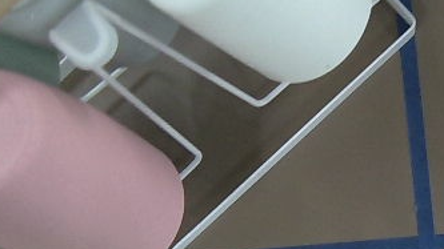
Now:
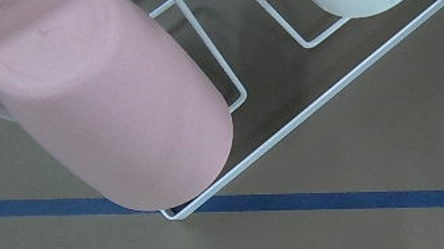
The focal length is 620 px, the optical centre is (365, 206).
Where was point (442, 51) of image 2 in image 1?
[394, 99]
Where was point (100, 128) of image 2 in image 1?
[34, 221]
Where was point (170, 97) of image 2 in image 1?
[105, 182]
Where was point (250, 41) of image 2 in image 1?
[203, 102]
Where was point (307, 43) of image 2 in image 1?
[258, 101]
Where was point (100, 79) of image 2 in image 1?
[27, 176]
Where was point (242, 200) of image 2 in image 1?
out of view
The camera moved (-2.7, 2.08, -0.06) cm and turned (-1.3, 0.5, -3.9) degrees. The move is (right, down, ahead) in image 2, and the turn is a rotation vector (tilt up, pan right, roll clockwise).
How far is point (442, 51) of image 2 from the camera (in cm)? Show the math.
Match in image 1: (394, 99)
Lens distortion: small
With the camera's turn undone = (394, 99) rotated by (1.3, -0.5, 3.9) degrees = (396, 87)
Disparity in x = 396 - 442 = -46 px
Pixels from centre = 396 - 365 = 31 px
Depth = (focal length * move right - pixels from centre * move ahead) / disparity = (620 * (-2.7) - 31 * (-0.06)) / (-46) = (-1674 - (-1.86)) / (-46) = -1672.14 / (-46) = 36.4 cm
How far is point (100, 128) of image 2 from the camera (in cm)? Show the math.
Match in image 1: (34, 221)
Lens distortion: small
With the camera's turn undone = (34, 221) rotated by (1.3, -0.5, 3.9) degrees = (27, 184)
Disparity in x = 27 - 100 = -73 px
Pixels from centre = 27 - 365 = -338 px
Depth = (focal length * move right - pixels from centre * move ahead) / disparity = (620 * (-2.7) - (-338) * (-0.06)) / (-73) = (-1674 - 20.28) / (-73) = -1694.28 / (-73) = 23.2 cm
